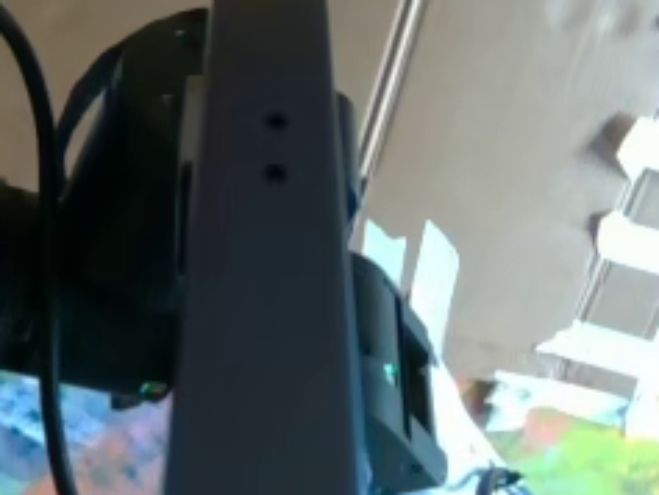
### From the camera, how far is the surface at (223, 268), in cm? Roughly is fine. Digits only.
8

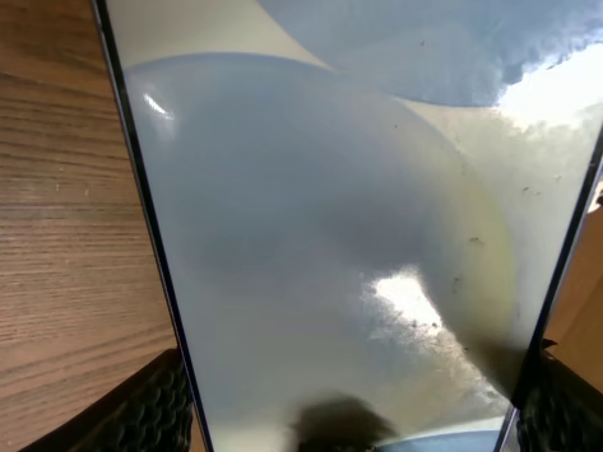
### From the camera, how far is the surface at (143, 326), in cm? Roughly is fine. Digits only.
29

